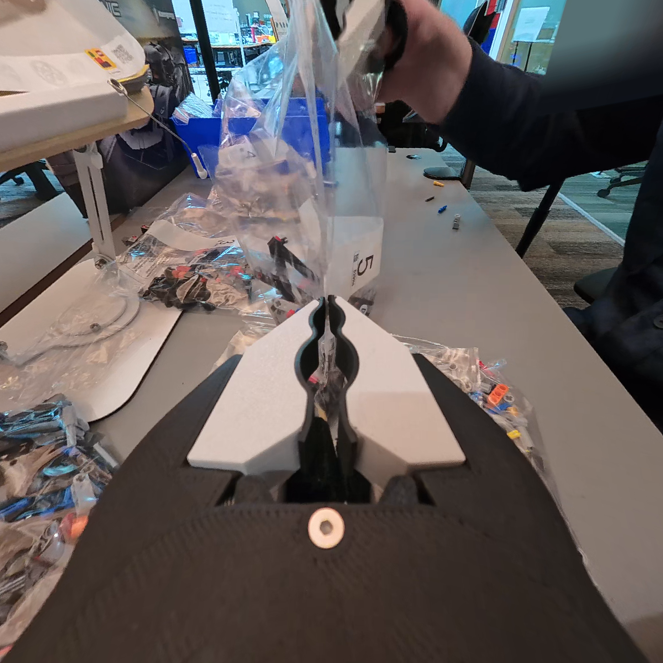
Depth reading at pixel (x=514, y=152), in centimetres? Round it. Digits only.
35
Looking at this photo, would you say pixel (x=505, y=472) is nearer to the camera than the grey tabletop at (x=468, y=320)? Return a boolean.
true
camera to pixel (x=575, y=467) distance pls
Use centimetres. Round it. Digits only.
20
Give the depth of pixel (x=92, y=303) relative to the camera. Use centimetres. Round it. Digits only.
29
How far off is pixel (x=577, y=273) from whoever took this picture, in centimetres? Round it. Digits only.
160
